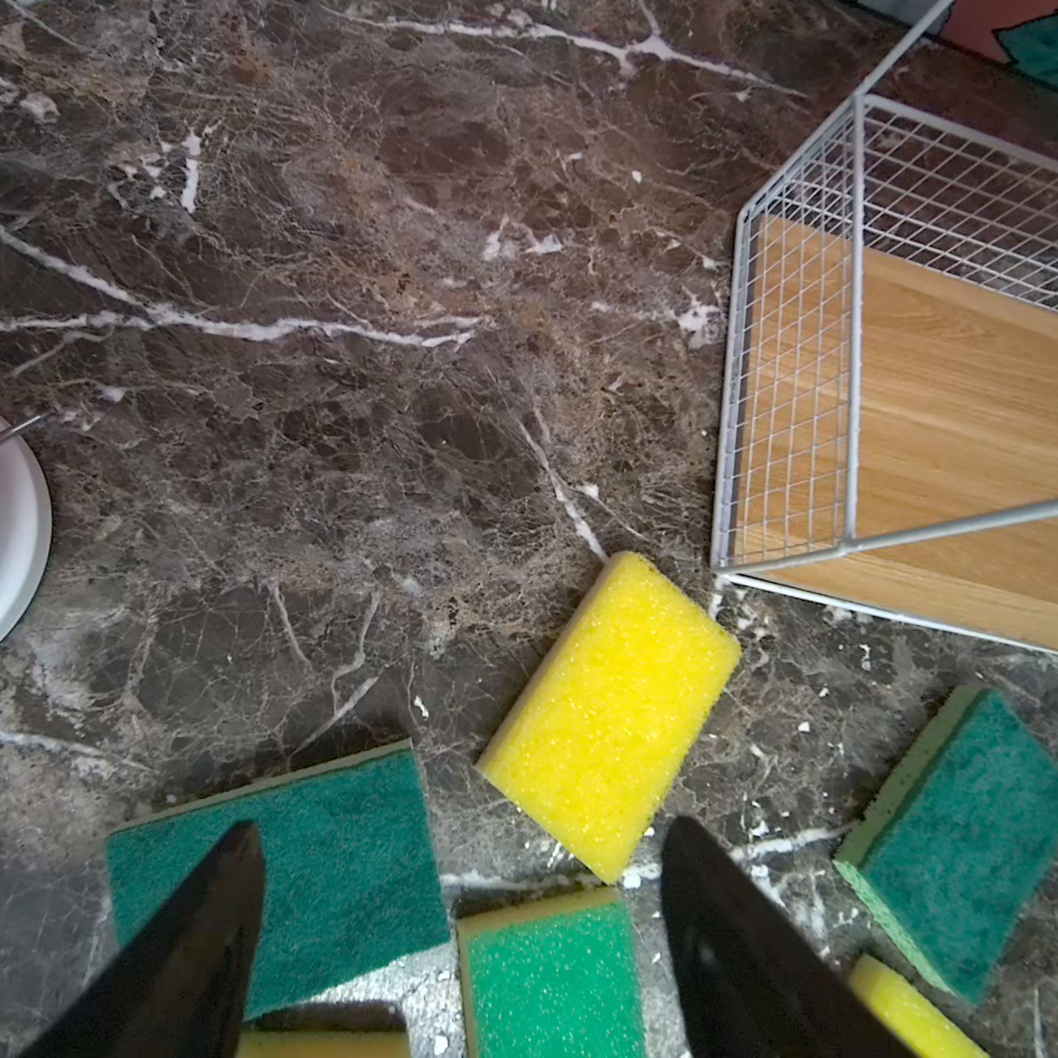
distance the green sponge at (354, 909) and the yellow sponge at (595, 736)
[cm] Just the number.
11.4
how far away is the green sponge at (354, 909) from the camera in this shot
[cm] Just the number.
22.5
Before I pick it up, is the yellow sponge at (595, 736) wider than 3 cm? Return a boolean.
true
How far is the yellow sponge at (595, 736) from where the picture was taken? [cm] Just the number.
25.3
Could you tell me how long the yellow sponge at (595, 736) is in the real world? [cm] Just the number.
11.3
